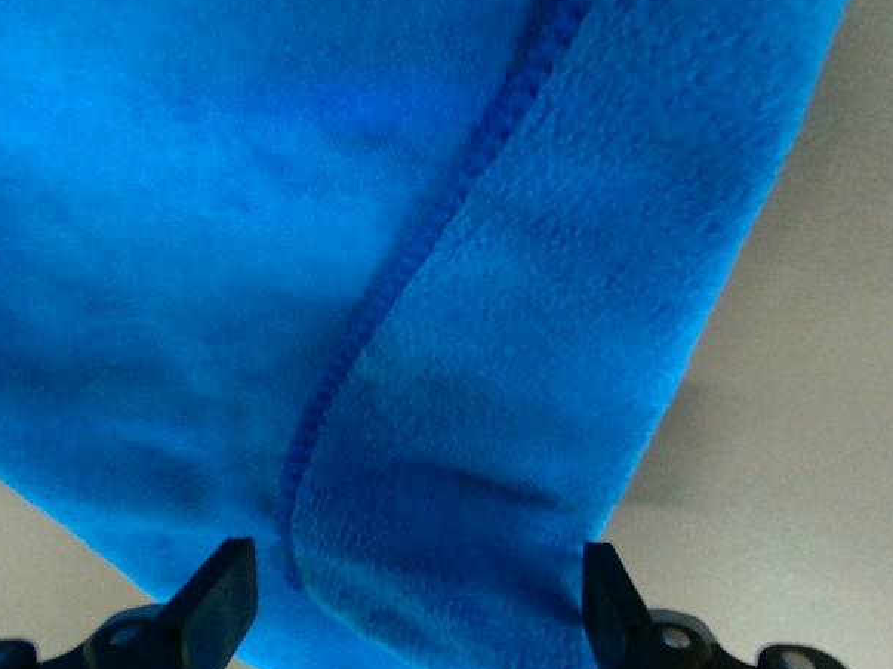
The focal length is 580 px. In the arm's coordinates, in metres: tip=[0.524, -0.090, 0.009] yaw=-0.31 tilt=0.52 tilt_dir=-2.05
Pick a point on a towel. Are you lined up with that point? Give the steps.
Towel: at (359, 267)
Where the gripper would land: (425, 555)
Gap right in the picture ≈ -0.011 m
Gap up in the picture ≈ 0.087 m
Picture right, in the arm's axes = (cos(yaw), sin(yaw)) = (cos(-0.31), sin(-0.31)) = (0.952, -0.305)
Picture up, in the arm's axes = (-sin(yaw), cos(yaw)) = (0.305, 0.952)
Move = gap right * picture right + gap up * picture up = -0.011 * (0.952, -0.305) + 0.087 * (0.305, 0.952) = (0.016, 0.086) m
Goal = tip + move = (0.524, -0.090) + (0.016, 0.086) = (0.540, -0.004) m
Distance to move = sqrt(0.016^2 + 0.086^2) = 0.087 m
Lined up (within 0.02 m)? 0.087 >= 0.02, so no
